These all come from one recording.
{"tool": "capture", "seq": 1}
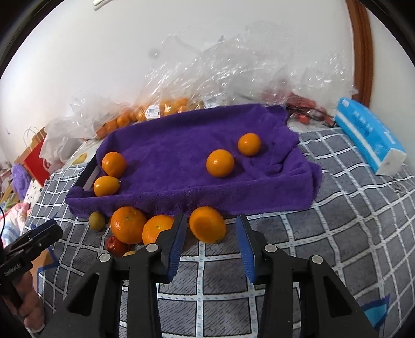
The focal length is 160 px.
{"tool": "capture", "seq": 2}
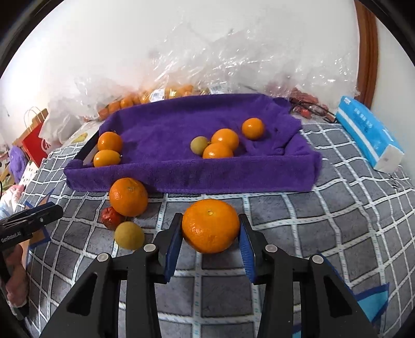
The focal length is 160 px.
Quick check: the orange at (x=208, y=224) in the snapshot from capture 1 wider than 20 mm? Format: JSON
{"estimate": true}
